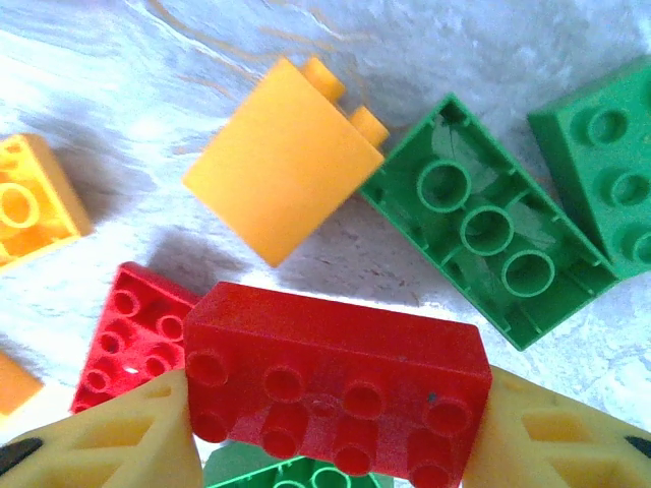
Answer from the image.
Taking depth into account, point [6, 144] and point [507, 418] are 13.8 centimeters apart.
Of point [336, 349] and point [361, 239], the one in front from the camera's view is point [336, 349].
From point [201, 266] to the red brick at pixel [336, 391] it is 7.6 centimeters.
